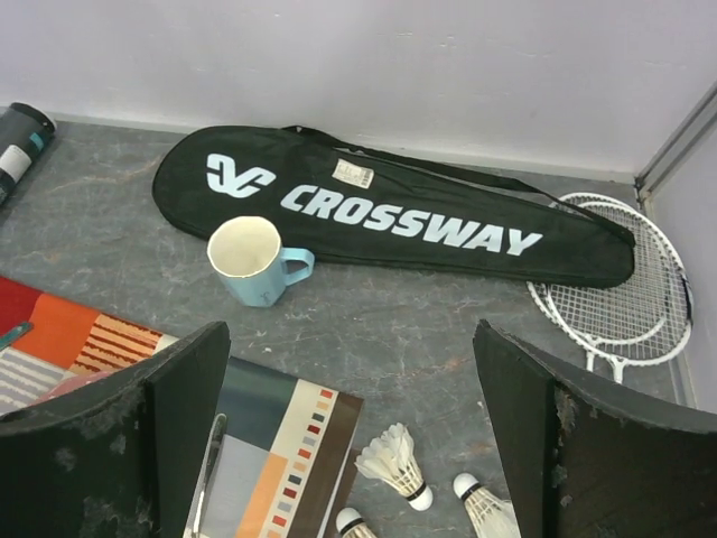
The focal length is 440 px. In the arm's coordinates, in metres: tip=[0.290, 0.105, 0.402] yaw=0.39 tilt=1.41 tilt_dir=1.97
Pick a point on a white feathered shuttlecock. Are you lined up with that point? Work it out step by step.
White feathered shuttlecock: at (387, 460)
Spot straight below the gripper: (362, 469)
Gap right in the picture ≈ 0.026 m
Gap up in the picture ≈ 0.009 m
Picture right, in the arm's axes = (cos(yaw), sin(yaw)) = (cos(0.39), sin(0.39)) = (0.925, 0.380)
Picture up, in the arm's axes = (-sin(yaw), cos(yaw)) = (-0.380, 0.925)
Move = gap right · picture right + gap up · picture up = 0.026 · (0.925, 0.380) + 0.009 · (-0.380, 0.925) = (0.021, 0.018) m
New position = tip + move = (0.290, 0.105) + (0.021, 0.018) = (0.311, 0.123) m
Length of the move = √(0.021² + 0.018²) = 0.028 m
Lined up (within 0.02 m)? 0.028 ≥ 0.02, so no
